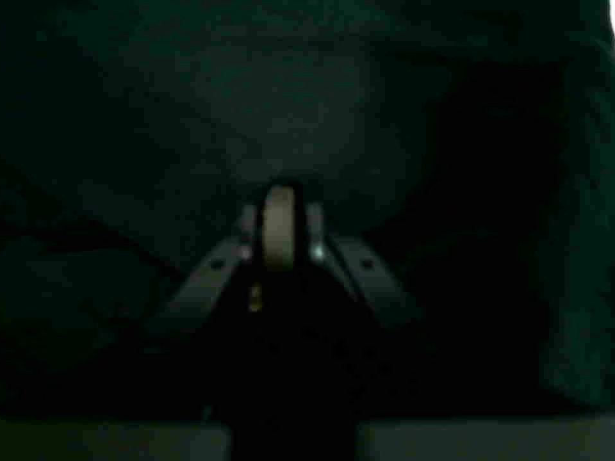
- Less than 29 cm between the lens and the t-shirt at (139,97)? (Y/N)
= Y
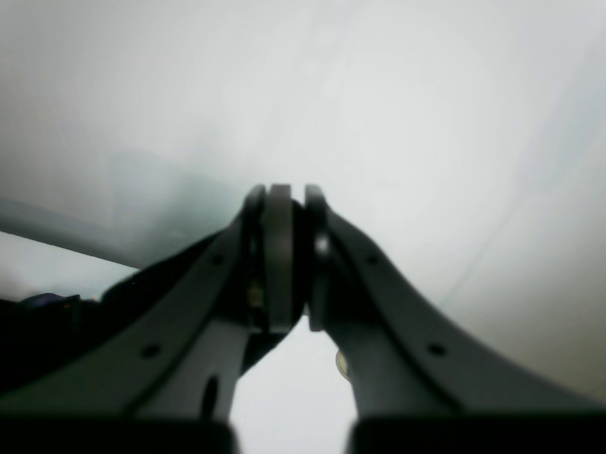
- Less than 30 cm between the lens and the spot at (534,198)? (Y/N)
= N
